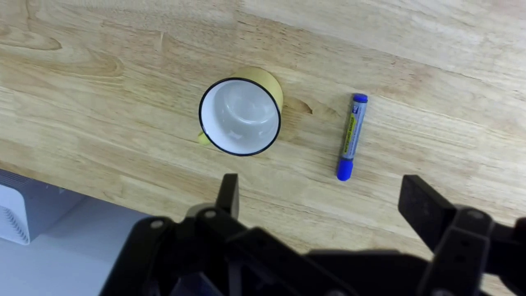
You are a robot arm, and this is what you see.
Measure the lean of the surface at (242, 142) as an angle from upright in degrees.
0°
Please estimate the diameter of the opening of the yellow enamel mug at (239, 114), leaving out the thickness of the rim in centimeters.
8.8 centimeters
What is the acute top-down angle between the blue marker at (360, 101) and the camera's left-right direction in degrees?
87°
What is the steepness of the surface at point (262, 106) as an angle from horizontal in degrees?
3°
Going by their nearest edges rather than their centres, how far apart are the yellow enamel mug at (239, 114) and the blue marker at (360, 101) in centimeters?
8.8 centimeters
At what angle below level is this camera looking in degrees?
62°
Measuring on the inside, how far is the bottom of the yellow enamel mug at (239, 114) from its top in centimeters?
8.1 centimeters
